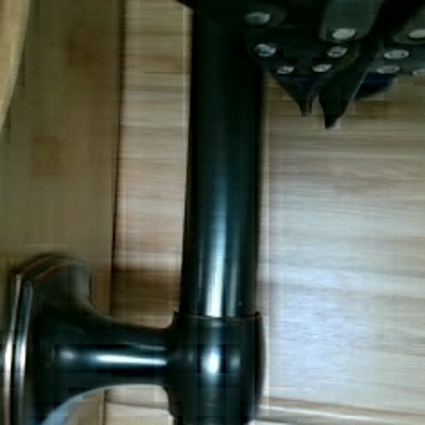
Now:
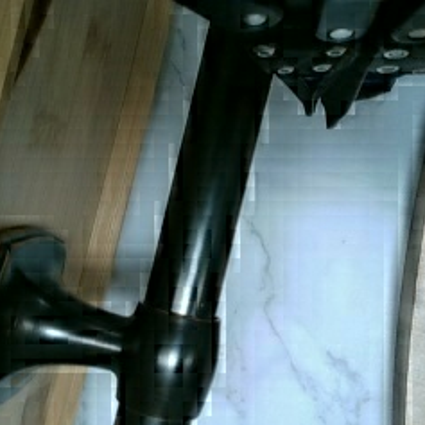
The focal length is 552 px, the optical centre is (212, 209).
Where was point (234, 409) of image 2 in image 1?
out of view
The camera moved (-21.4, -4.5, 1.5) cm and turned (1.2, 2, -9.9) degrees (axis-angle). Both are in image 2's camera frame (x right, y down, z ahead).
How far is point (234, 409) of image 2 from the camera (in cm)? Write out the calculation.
Same point in image 1: out of view, so can't triangulate
Depth by eye: about 23.5 cm
